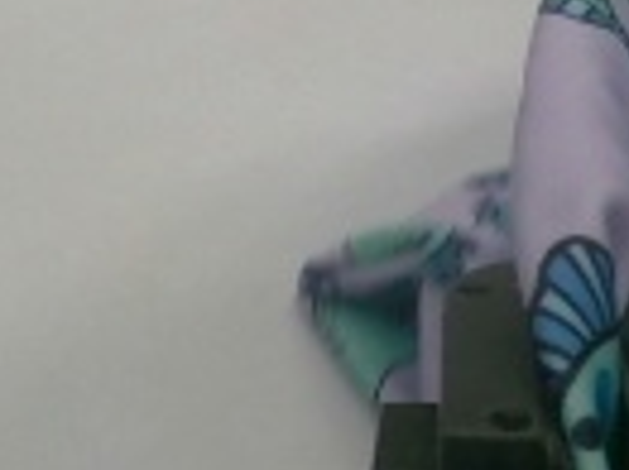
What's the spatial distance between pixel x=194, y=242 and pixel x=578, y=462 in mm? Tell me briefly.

About 152 mm.

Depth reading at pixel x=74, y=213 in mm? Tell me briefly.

About 233 mm from the camera.

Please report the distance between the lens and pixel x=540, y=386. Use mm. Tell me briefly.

85 mm or so.

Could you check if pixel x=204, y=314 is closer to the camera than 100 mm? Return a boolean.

false

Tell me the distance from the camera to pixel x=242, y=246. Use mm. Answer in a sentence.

That's 225 mm.

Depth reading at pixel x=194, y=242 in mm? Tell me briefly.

About 226 mm.

